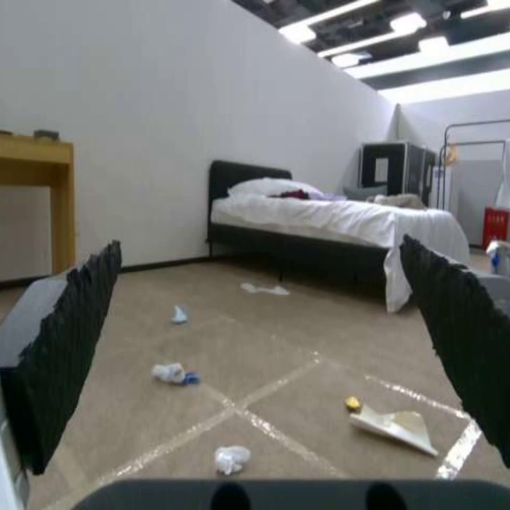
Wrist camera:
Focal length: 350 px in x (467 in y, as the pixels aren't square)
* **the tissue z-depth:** 953 mm
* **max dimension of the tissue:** 106 mm
